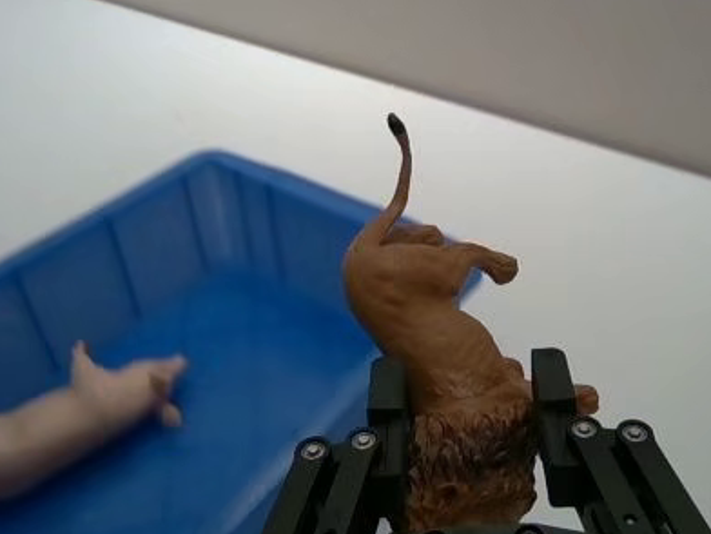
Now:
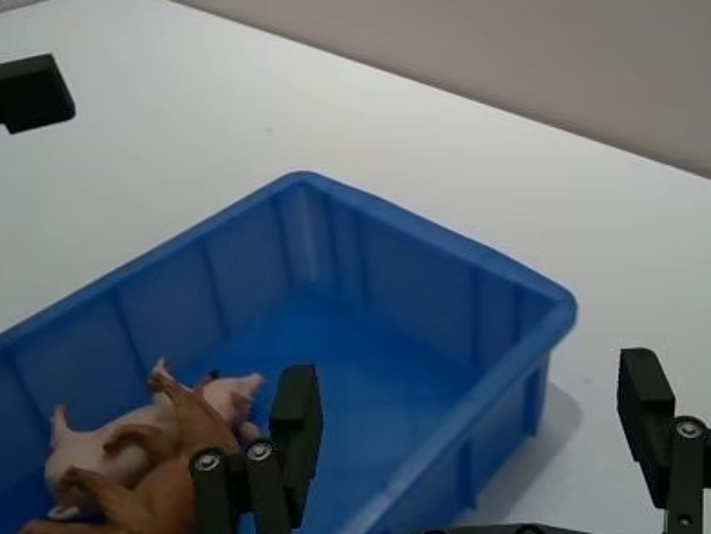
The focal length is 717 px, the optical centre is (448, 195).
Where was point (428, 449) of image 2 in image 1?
[339, 401]
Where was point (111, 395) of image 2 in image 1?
[19, 379]
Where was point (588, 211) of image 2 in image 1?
[497, 184]
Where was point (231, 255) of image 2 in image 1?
[140, 235]
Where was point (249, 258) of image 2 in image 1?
[159, 238]
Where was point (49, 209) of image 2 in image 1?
out of view
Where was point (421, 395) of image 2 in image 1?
[337, 362]
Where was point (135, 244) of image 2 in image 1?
[41, 234]
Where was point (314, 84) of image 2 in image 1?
[225, 71]
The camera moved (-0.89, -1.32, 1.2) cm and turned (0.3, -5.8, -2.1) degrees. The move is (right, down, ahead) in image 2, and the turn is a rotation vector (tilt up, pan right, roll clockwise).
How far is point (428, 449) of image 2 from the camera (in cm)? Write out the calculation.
Match in image 1: (339, 401)
Lens distortion: small
With the camera's turn undone = (339, 401) rotated by (-0.3, 5.8, 2.1) degrees = (405, 400)
Disparity in y = 400 - 449 = -49 px
Pixels from centre = 400 - 195 = 205 px
Depth = (focal length * move down - pixels from centre * move ahead) / disparity = (717 * (-1.32) - 205 * 1.2) / (-49) = (-946.44 - 246) / (-49) = -1192.44 / (-49) = 24.3 cm
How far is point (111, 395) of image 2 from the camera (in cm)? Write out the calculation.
Match in image 1: (19, 379)
Lens distortion: small
With the camera's turn undone = (19, 379) rotated by (-0.3, 5.8, 2.1) degrees = (106, 359)
Disparity in y = 359 - 395 = -36 px
Pixels from centre = 359 - 195 = 164 px
Depth = (focal length * move down - pixels from centre * move ahead) / disparity = (717 * (-1.32) - 164 * 1.2) / (-36) = (-946.44 - 196.8) / (-36) = -1143.24 / (-36) = 31.8 cm
